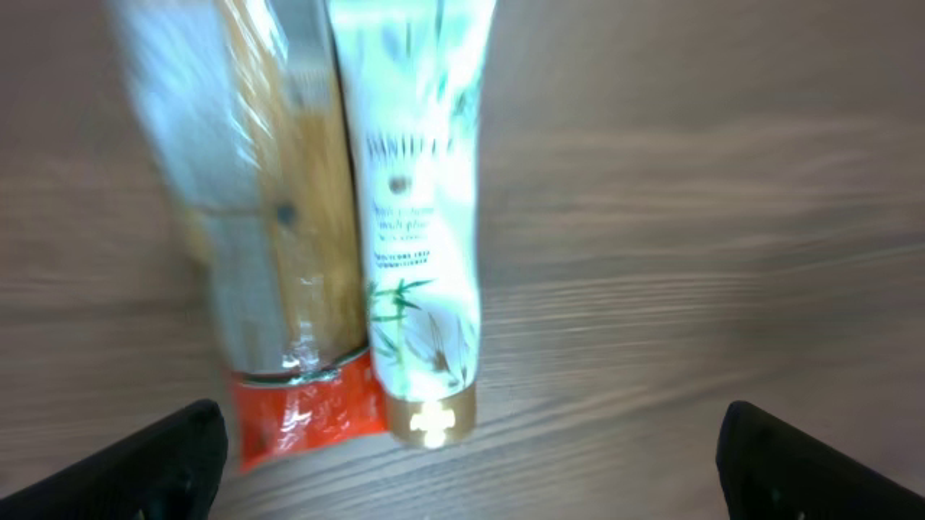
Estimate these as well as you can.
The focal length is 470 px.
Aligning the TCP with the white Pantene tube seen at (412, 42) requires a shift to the left.
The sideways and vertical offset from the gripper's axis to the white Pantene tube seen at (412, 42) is 0.021 metres to the left and 0.068 metres up.
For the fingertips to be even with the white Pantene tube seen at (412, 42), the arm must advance 0.147 metres.
